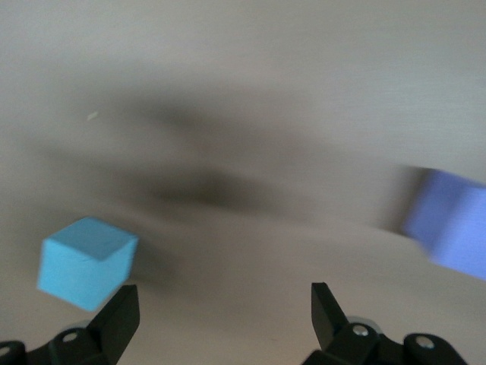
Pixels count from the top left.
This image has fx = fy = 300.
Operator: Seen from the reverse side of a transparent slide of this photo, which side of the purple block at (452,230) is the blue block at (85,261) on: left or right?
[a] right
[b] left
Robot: [a]
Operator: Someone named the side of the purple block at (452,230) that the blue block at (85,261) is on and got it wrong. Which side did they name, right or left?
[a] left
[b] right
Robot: [b]
